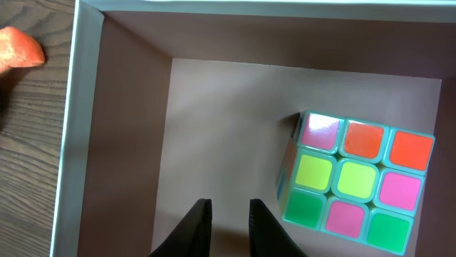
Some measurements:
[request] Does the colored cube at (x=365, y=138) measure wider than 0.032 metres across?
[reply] nope
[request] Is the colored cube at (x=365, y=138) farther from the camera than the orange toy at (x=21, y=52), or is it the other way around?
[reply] the orange toy
